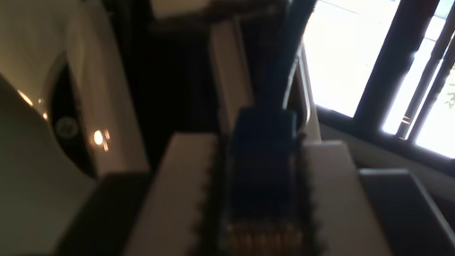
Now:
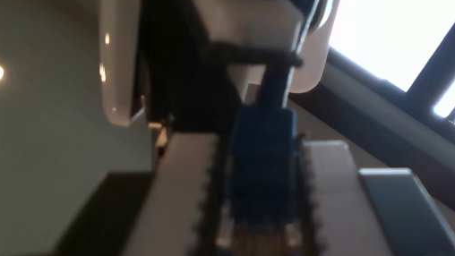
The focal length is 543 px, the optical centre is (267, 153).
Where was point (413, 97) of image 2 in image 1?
[360, 120]
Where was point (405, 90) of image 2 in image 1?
[351, 116]
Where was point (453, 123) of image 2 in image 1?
[403, 138]
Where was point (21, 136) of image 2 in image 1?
out of view
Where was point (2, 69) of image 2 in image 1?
out of view
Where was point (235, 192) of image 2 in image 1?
on the gripper
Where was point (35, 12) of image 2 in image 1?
out of view
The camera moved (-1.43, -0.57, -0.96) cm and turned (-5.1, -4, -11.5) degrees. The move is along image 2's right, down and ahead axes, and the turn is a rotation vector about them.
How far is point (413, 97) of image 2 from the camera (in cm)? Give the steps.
In image 1: (360, 120)
Lens distortion: small
Corrected for the turn = (360, 120) rotated by (5.1, 4, 11.5) degrees = (410, 94)
Parallax in x = 410 - 413 = -3 px, too small to triangulate
Depth by eye: about 258.7 cm
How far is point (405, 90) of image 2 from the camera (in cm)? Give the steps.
In image 1: (351, 116)
Lens distortion: small
Corrected for the turn = (351, 116) rotated by (5.1, 4, 11.5) degrees = (402, 88)
Parallax in x = 402 - 405 = -3 px, too small to triangulate
Depth by eye: about 260.8 cm
